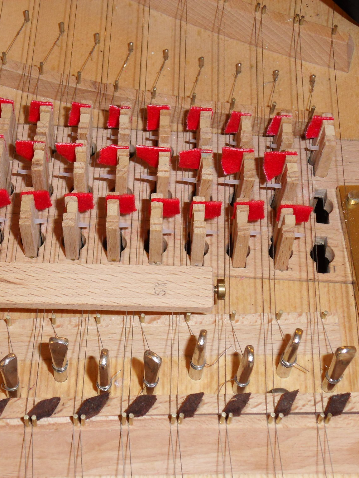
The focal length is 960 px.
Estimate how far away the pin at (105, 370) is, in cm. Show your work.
Endpoints: (101, 349), (105, 391)
Physical size ≈ 1.2 cm
Apparent size = √((105 - 101)² + (391 - 349)²) = 42 px
Distance = focal length · physical size / apparent size = 960 · 1.2 / 42 = 27.4 cm
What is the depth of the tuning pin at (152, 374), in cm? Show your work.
Endpoints: (151, 350), (151, 393)
Physical size ≈ 1.3 cm
Apparent size = 393 - 350 = 43 px
Distance = focal length · physical size / apparent size = 960 · 1.3 / 43 = 29.0 cm
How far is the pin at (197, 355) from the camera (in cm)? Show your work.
Endpoints: (206, 330), (193, 380)
Physical size ≈ 1.5 cm
Apparent size = √((206 - 193)² + (380 - 330)²) = 52 px
Distance = focal length · physical size / apparent size = 960 · 1.5 / 52 = 27.7 cm
